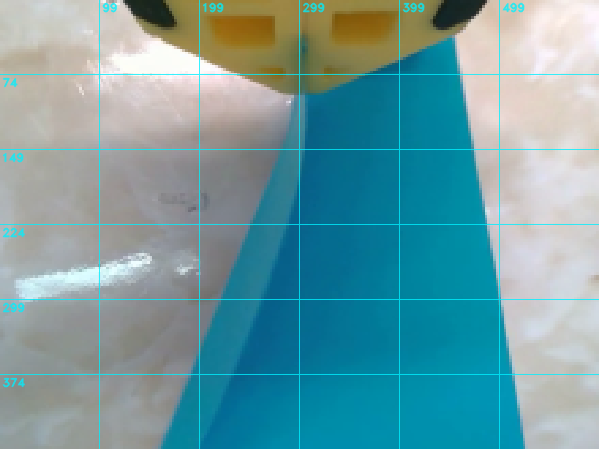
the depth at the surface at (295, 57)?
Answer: 2.9 inches.
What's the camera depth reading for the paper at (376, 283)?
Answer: 5.1 inches.
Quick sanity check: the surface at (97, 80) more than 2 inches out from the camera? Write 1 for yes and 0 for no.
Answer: 1
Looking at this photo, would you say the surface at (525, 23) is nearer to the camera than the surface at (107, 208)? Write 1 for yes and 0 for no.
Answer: 0
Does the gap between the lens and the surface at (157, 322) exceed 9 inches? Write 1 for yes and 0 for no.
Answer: 0
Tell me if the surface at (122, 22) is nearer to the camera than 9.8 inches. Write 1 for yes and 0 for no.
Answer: 1
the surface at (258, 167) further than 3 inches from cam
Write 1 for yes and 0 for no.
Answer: 1
